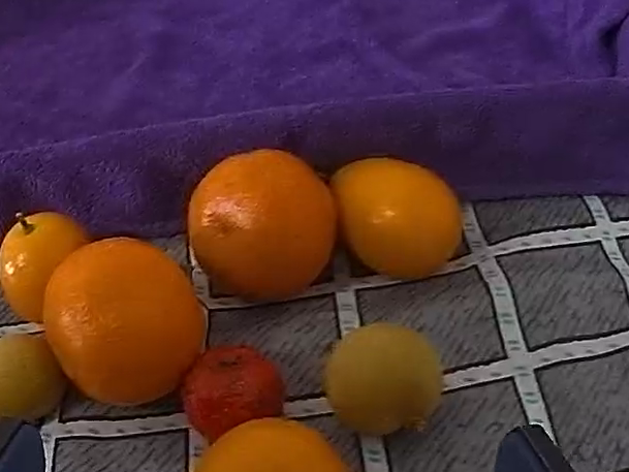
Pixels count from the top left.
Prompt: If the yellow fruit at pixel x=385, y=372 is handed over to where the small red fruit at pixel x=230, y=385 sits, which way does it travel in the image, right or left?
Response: left

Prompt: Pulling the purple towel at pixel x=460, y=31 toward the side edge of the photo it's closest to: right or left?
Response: right

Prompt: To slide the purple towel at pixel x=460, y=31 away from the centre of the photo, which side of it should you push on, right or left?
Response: left

